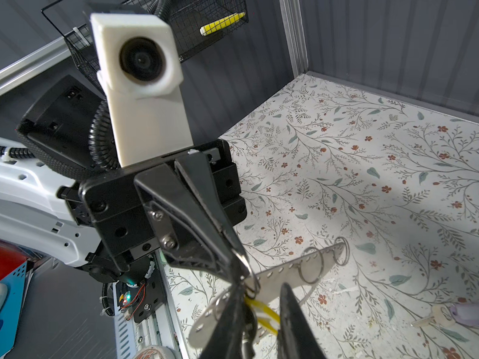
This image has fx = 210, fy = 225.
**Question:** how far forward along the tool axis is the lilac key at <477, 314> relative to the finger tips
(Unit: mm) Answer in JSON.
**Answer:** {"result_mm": 107}

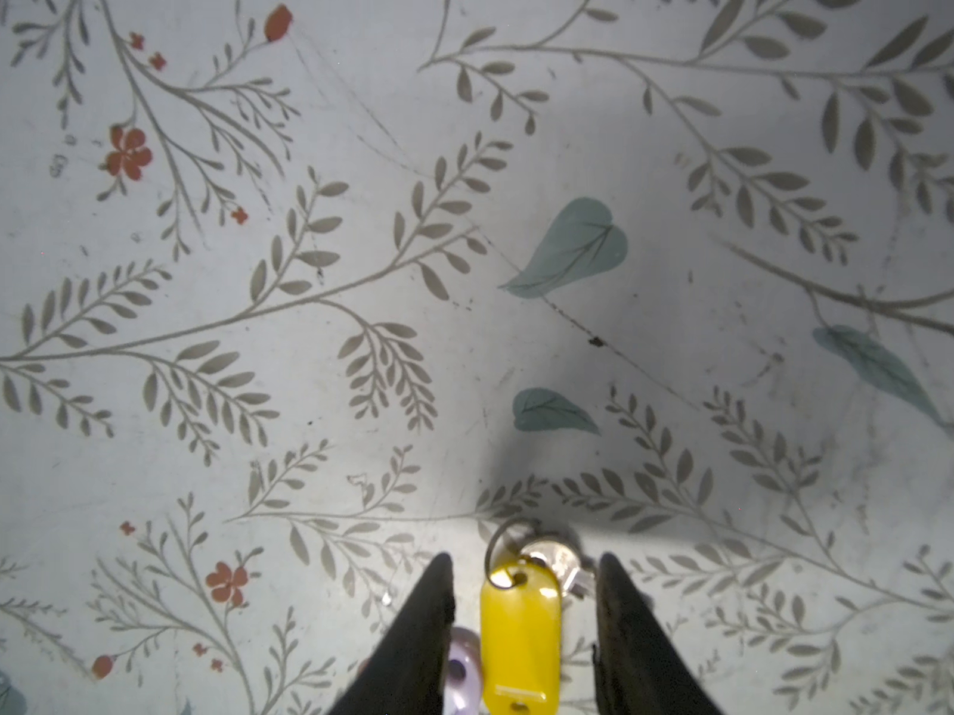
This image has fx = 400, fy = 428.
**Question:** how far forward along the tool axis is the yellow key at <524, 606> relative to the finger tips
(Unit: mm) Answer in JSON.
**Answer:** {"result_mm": 5}

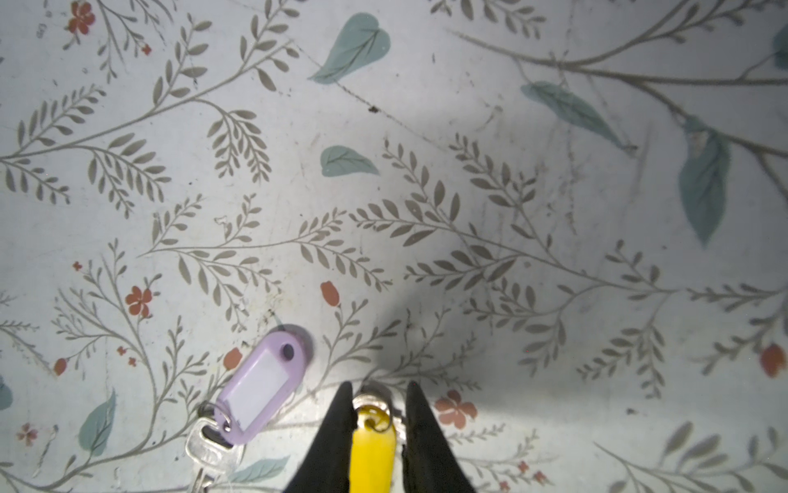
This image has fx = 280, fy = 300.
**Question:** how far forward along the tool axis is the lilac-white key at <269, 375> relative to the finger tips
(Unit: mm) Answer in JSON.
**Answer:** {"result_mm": 13}

